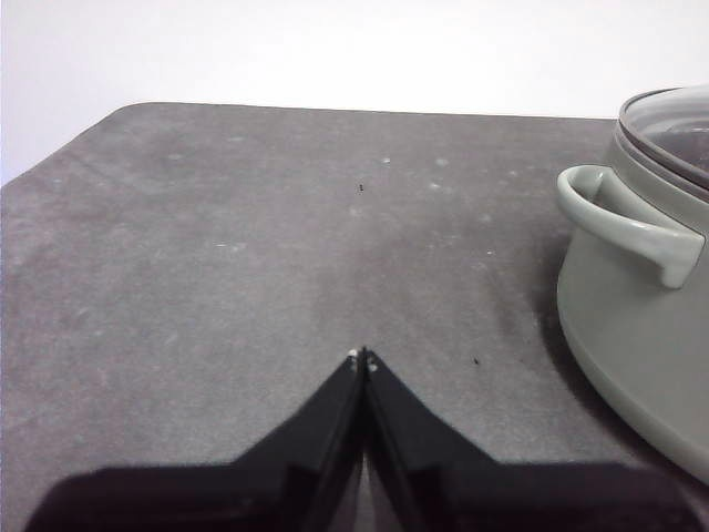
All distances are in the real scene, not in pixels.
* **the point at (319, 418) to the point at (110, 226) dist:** 39.4 centimeters.
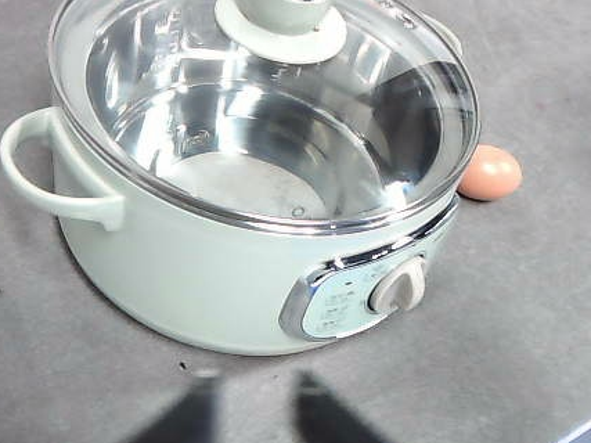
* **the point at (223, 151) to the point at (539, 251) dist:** 26.0 centimeters.
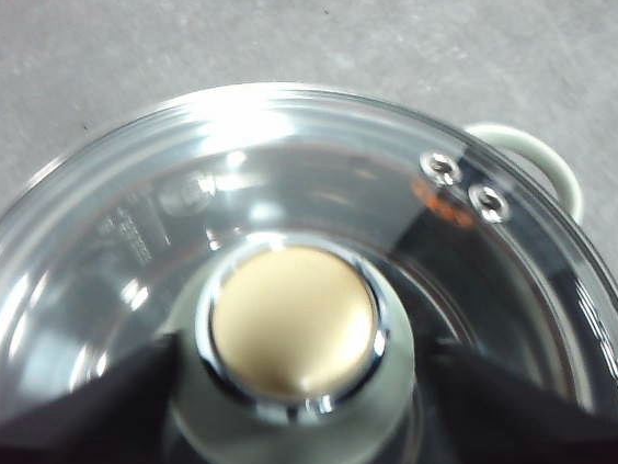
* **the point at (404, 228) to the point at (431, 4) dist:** 31.0 centimeters.
